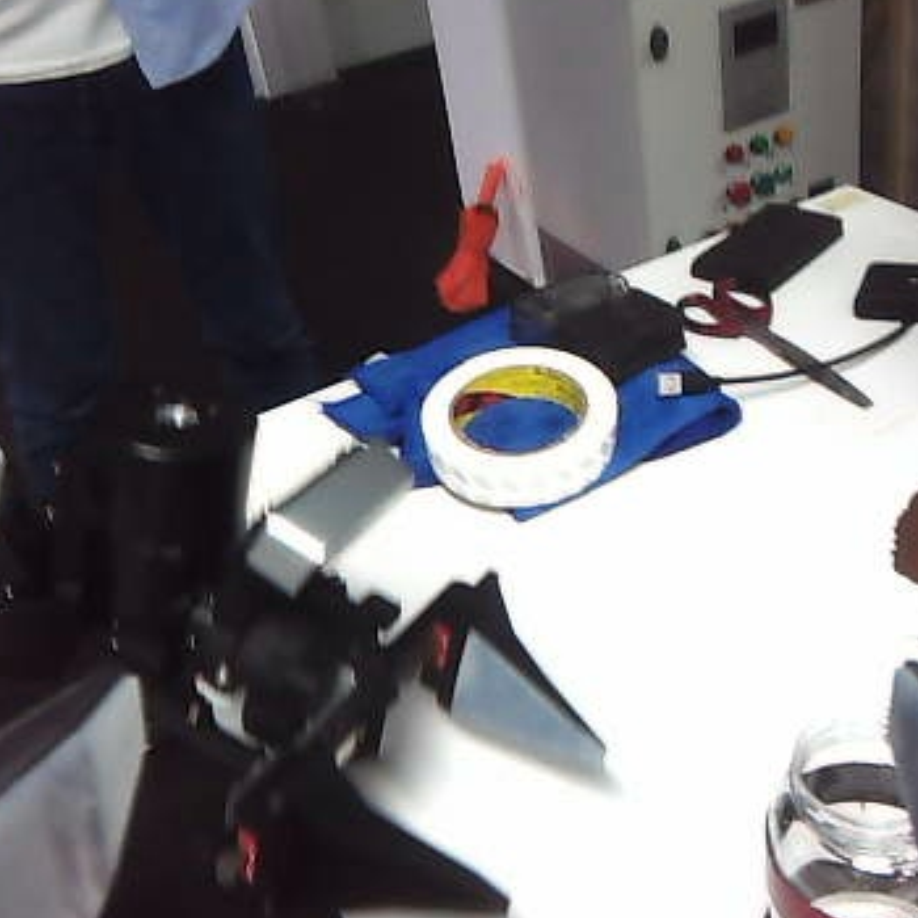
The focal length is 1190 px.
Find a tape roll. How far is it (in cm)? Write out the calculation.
Position in the image: (489, 476)
Edge pixels: (423, 427), (615, 427)
Apparent size = 615 - 423 = 192 px
True size ≈ 11.4 cm
Depth = focal length × true size / apparent size = 1190 × 11.4 / 192 = 70.7 cm
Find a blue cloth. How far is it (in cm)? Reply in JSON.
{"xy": [659, 423], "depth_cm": 71.7}
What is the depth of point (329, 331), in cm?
267.9
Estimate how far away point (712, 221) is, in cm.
239.5
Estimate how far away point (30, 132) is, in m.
1.301
